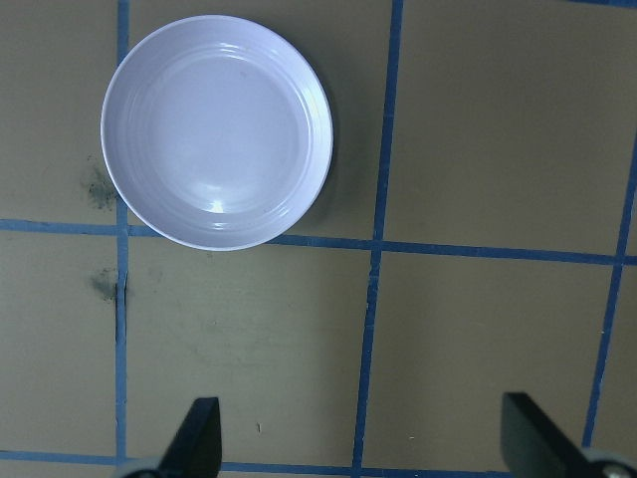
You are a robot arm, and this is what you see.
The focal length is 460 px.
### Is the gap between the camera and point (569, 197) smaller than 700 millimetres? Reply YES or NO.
YES.

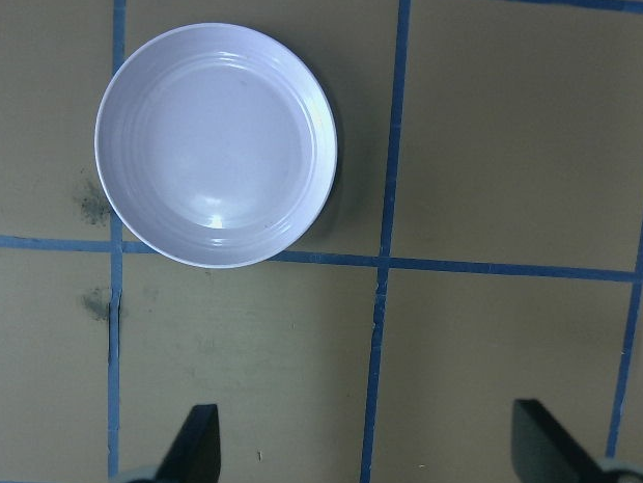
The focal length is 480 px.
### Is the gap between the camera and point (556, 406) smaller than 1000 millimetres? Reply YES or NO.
YES.

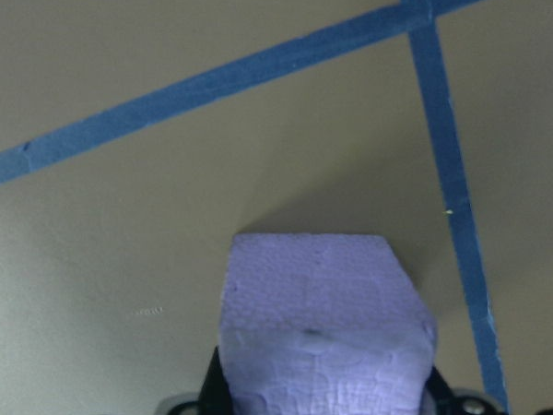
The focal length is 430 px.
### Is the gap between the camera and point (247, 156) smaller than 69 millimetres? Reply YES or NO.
NO.

